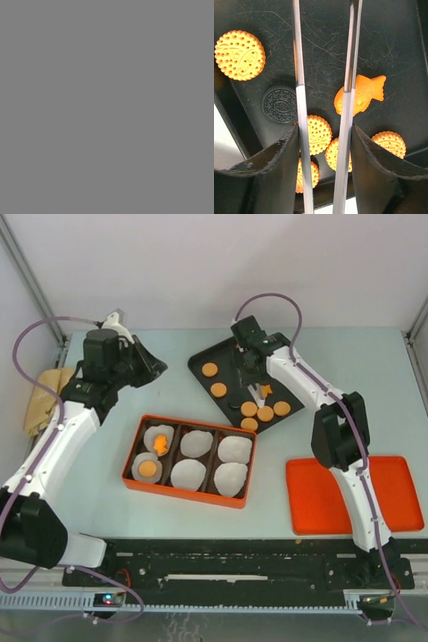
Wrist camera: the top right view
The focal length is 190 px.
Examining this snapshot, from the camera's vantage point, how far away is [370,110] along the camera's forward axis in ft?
0.73

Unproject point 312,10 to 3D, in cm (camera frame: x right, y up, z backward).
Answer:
(-0.9, 9.7, -19.1)

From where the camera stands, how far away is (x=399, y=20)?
197mm

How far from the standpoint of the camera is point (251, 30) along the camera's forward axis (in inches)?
7.68

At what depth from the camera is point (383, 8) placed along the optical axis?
0.634 ft

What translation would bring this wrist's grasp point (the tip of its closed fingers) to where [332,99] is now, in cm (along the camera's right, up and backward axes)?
(1.0, 2.6, -6.9)

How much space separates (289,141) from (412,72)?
17.2cm

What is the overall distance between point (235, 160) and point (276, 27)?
0.16 m

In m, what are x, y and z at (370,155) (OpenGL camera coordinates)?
(0.022, -0.022, -0.086)

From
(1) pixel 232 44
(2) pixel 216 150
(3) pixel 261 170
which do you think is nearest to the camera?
(3) pixel 261 170

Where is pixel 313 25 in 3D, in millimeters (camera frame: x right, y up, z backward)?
(-7, 83, -196)

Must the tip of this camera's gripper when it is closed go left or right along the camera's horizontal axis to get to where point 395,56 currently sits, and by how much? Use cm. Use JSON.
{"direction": "right", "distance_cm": 7.8}

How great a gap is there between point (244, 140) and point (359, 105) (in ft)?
0.43

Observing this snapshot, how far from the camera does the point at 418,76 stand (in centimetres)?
21.5

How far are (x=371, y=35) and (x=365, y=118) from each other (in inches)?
3.68

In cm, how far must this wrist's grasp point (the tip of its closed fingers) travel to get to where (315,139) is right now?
7.4

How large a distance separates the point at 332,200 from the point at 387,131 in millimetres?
107

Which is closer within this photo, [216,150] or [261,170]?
[261,170]

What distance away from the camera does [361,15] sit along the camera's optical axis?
0.19m

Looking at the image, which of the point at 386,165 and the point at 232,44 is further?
the point at 232,44

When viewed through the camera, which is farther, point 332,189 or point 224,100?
point 332,189

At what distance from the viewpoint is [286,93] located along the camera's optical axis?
0.20m

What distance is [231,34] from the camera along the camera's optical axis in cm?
18.6

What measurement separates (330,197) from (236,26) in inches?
8.67

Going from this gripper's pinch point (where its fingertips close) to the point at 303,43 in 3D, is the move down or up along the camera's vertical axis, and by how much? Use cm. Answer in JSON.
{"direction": "up", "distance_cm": 8.3}

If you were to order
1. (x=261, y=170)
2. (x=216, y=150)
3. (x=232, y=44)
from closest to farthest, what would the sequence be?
(x=261, y=170) < (x=232, y=44) < (x=216, y=150)

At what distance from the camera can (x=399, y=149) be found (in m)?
0.23
